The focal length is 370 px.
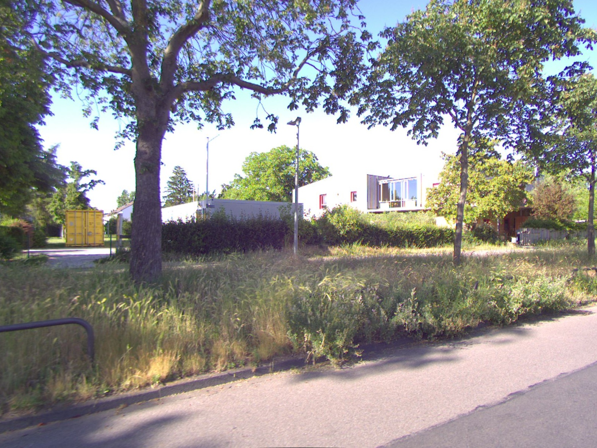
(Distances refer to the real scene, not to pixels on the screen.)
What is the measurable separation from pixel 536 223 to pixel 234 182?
162 feet

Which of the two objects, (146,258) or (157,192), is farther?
(157,192)

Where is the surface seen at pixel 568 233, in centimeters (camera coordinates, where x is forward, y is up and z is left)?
(3362, -85, -2493)

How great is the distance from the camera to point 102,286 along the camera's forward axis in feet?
19.2

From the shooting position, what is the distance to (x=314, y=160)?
64.0 metres

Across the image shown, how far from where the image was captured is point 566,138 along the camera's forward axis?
46.2 feet

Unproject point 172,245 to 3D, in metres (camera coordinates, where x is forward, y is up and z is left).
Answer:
(15.07, -0.83, 5.17)

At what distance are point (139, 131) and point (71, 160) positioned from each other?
49.0 meters

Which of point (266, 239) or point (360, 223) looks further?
point (360, 223)

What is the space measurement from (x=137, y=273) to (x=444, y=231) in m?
21.8

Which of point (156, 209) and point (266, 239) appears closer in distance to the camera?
point (156, 209)

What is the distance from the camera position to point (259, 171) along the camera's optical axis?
62.2 m

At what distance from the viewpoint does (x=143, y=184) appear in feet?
20.4

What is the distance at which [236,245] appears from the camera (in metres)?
16.7

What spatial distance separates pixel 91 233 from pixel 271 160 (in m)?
35.1

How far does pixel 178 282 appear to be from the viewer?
6.14 meters

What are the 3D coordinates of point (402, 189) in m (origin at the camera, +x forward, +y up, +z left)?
(42.71, 3.87, -12.10)

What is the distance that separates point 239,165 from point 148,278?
5991 cm

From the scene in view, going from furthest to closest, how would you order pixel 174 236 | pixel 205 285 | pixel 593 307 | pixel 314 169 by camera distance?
pixel 314 169
pixel 174 236
pixel 593 307
pixel 205 285

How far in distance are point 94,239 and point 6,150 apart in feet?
59.5

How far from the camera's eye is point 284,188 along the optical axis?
67962 mm

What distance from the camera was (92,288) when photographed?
5.67 metres

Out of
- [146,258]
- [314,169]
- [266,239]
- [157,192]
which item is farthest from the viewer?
[314,169]
